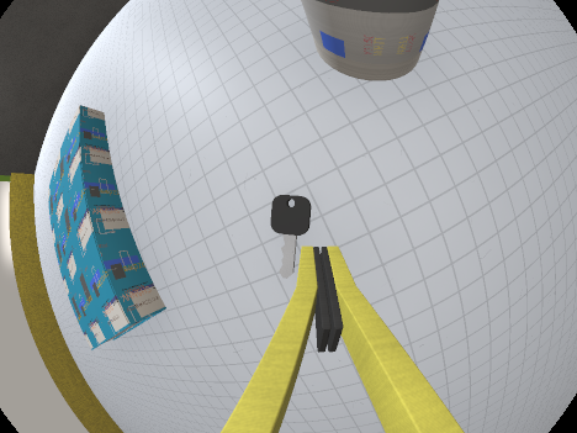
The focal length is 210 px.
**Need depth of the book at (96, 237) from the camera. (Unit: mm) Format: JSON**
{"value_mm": 107}

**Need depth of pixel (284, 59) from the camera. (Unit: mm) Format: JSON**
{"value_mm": 101}

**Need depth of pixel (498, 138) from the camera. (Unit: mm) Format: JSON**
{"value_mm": 70}

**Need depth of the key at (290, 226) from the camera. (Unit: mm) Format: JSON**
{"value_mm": 100}

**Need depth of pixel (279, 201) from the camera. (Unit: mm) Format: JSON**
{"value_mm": 101}

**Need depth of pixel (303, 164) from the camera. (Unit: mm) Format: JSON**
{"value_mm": 101}

